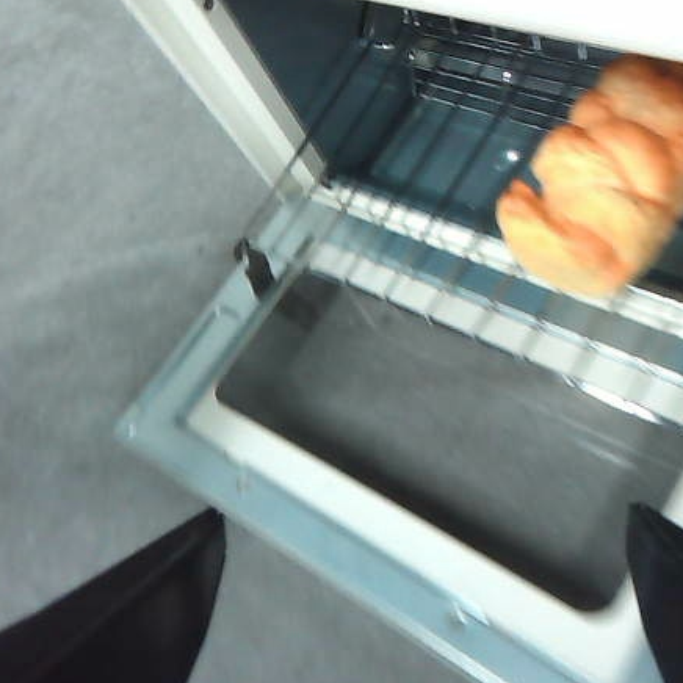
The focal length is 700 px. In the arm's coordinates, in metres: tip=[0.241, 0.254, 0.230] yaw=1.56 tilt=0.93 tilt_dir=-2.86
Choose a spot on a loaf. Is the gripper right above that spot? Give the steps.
Loaf: pixel (624, 166)
Going straight down, the gripper lands at: (587, 651)
Gap right in the image ≈ 0.042 m
Gap up in the image ≈ 0.144 m
Image right, in the arm's axes = (cos(yaw), sin(yaw)) = (cos(1.56), sin(1.56)) = (0.011, 1.000)
Image up, in the arm's axes = (-sin(yaw), cos(yaw)) = (-1.000, 0.011)
Move = gap right × image right + gap up × image up = 0.042 × (0.011, 1.000) + 0.144 × (-1.000, 0.011) = (-0.144, 0.044) m
New position = tip + move = (0.241, 0.254) + (-0.144, 0.044) = (0.097, 0.298) m
Distance to move = √((-0.144)² + 0.044²) = 0.151 m
Lined up (within 0.02 m)? 0.151 ≥ 0.02, so no
